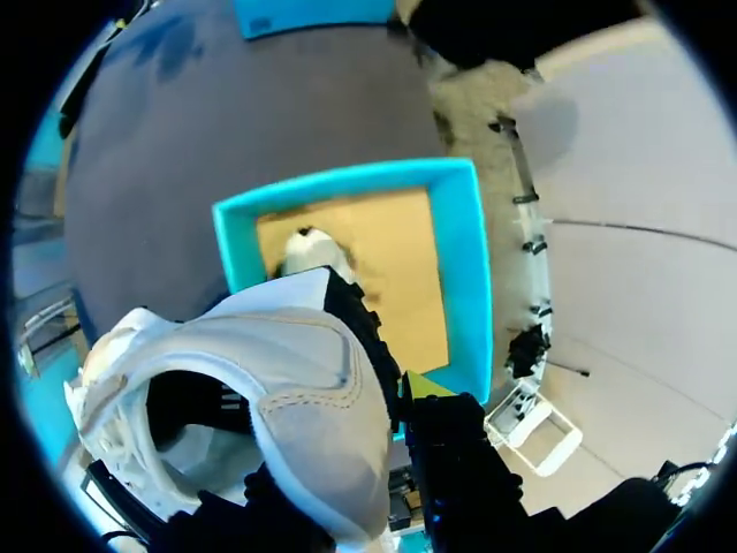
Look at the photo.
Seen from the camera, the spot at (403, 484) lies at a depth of 1207 mm.
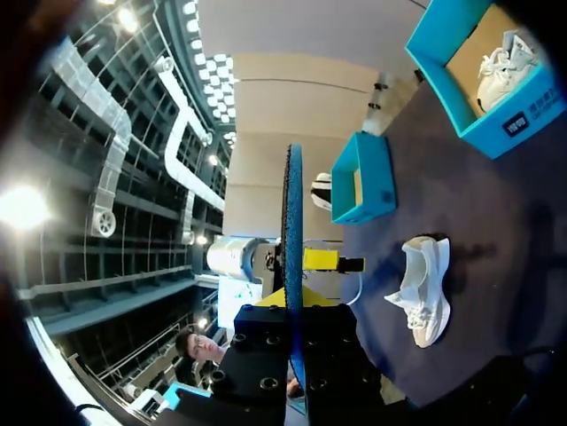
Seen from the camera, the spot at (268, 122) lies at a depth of 2265 mm.
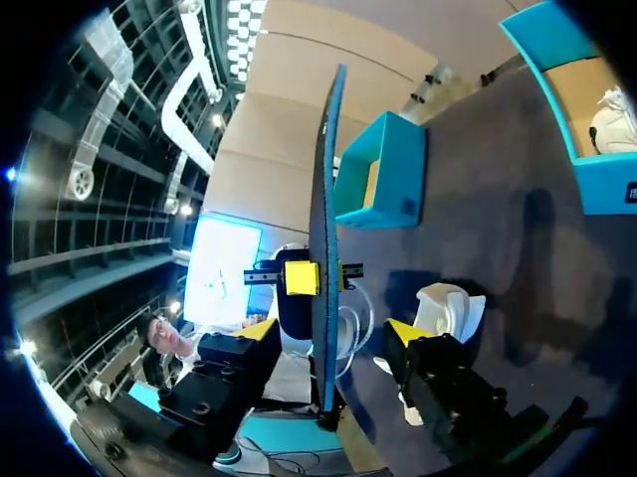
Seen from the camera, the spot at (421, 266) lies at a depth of 463 mm.
